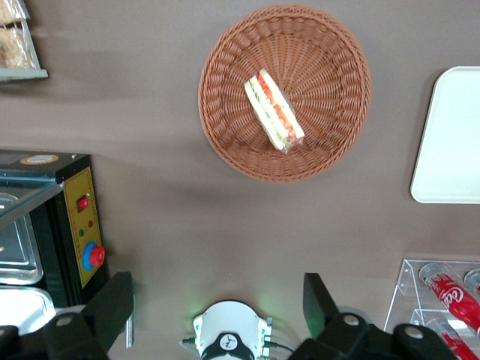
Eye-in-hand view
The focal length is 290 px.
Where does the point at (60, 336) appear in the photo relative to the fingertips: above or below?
Below
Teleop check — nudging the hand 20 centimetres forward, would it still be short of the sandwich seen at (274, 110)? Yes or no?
Yes
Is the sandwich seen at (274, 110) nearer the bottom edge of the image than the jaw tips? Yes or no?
No
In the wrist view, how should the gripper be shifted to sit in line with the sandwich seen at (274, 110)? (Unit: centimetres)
right: 6.5, up: 11.8
